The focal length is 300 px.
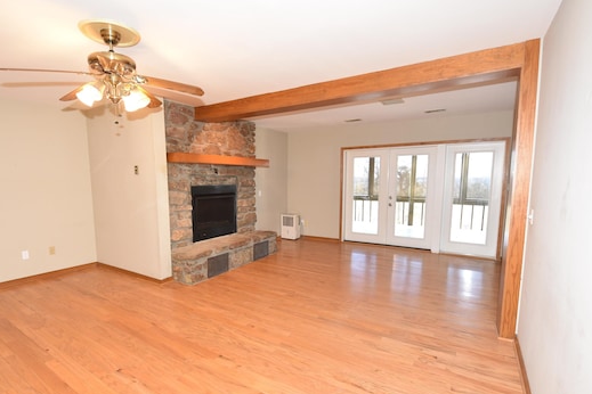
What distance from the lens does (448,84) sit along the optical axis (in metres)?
2.85

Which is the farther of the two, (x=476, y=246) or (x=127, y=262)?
(x=476, y=246)

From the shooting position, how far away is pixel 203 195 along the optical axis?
14.7 feet

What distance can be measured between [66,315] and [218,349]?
1.72 m

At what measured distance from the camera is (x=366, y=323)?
2778 mm

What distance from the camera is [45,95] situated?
11.0 ft

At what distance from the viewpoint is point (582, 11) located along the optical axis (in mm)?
1568

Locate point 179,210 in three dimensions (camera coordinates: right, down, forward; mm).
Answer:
(-1597, 185, 3994)

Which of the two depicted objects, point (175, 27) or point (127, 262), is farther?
point (127, 262)

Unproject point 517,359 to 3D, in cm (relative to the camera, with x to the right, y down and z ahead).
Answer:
(162, 121, 228)

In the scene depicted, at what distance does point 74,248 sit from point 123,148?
67.1 inches

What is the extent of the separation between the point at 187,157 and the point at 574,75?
11.7 feet

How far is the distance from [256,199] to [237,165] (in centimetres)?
90

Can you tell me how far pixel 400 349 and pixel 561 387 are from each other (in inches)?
45.5

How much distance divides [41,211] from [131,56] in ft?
9.33

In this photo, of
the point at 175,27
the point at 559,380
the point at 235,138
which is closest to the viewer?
the point at 559,380

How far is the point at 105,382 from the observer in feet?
6.08

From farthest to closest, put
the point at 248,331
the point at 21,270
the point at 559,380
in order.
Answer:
the point at 21,270 → the point at 248,331 → the point at 559,380

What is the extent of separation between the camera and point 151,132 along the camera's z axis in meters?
3.55

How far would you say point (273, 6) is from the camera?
1844 mm

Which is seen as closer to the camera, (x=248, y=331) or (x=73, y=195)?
(x=248, y=331)

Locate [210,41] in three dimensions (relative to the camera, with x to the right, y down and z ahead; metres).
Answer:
(-0.64, -1.13, 2.24)

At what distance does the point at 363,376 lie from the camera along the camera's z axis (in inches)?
80.1
